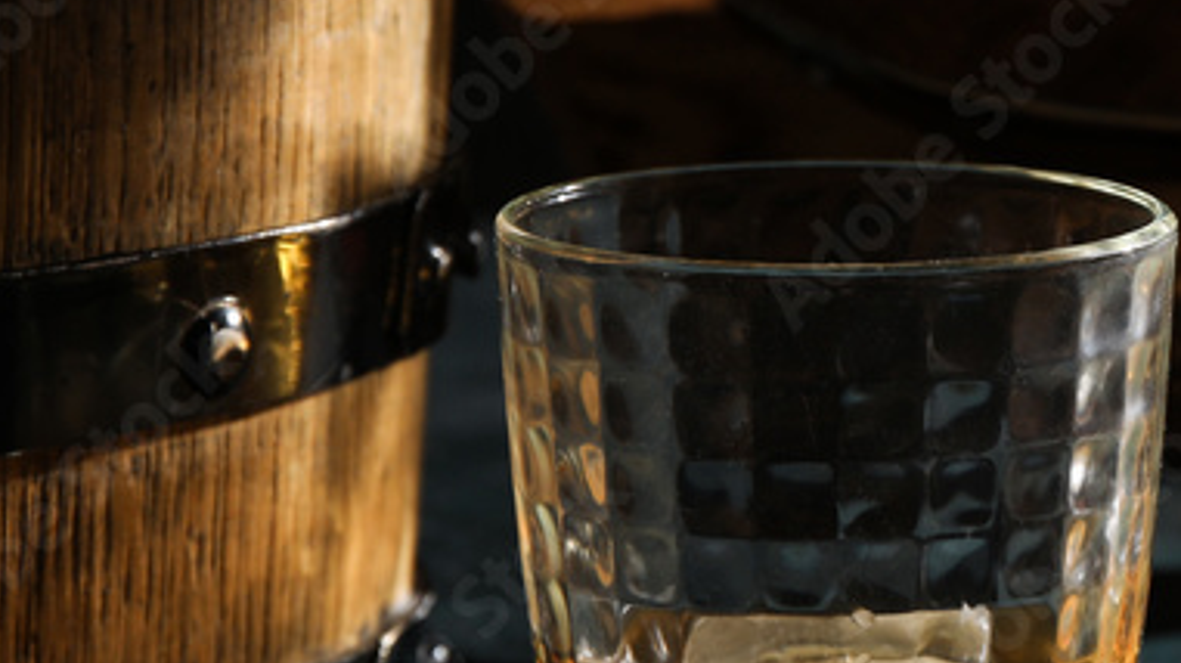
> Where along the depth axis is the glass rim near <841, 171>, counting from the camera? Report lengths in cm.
67.1
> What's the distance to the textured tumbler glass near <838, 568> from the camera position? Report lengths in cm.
61.9
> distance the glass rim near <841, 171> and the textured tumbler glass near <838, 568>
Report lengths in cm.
7.1
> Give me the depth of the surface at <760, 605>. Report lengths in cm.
62.1
